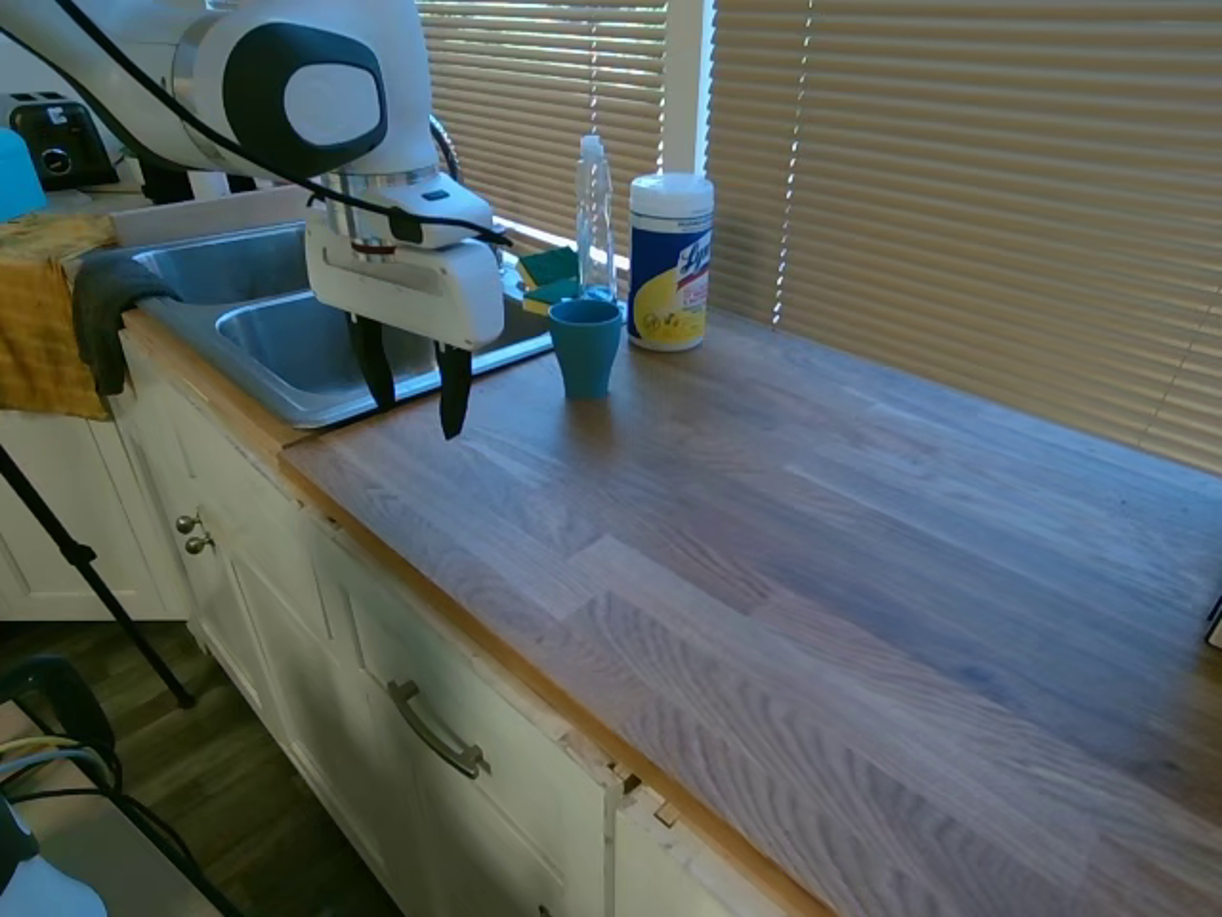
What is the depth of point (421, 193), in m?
0.539
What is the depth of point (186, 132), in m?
0.454
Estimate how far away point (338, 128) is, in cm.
45.8
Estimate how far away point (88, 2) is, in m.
0.436
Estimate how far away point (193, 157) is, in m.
0.476
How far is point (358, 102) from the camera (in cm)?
46.2
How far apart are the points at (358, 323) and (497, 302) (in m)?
0.156
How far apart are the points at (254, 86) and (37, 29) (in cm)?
12.7
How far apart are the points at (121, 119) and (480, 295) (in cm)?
24.6
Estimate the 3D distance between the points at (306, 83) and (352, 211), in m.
0.114
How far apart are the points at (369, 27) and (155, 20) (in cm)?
12.5
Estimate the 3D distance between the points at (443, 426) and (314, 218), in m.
0.198
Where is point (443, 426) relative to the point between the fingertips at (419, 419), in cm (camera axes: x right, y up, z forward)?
3.0, -0.8, -3.5
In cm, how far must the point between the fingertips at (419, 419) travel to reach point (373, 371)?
5.8
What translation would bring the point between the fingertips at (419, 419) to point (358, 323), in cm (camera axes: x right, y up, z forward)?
-4.6, 8.1, -2.7
